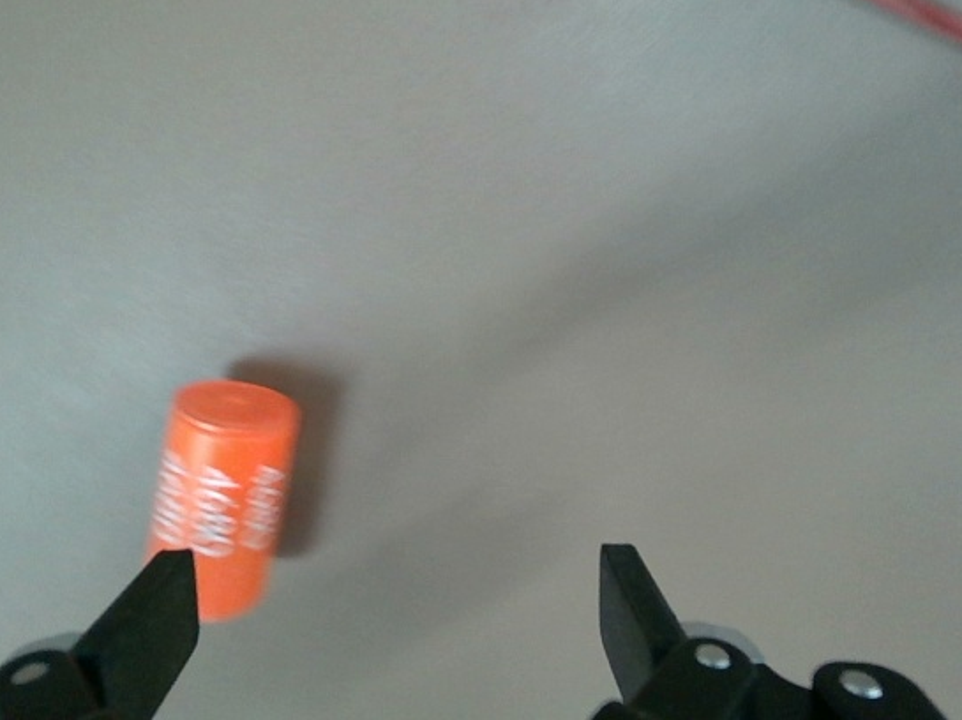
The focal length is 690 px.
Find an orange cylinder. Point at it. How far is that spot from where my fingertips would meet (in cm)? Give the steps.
Where the fingertips would meet: at (402, 562), depth ≈ 16.4 cm
Orange cylinder: at (233, 429), depth ≈ 24.0 cm
Forward = object depth - fingertip depth = 24.0 - 16.4 = 7.6 cm
Right of the fingertips ≈ -6.4 cm
Down from the fingertips ≈ -1.8 cm
Straight-line distance = √(forward² + right² + down²) = √(7.6² + (-6.4)² + (-1.8)²) = 10.1 cm
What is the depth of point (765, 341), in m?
0.260
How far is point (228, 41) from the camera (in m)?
0.257
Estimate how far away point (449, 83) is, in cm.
25.3
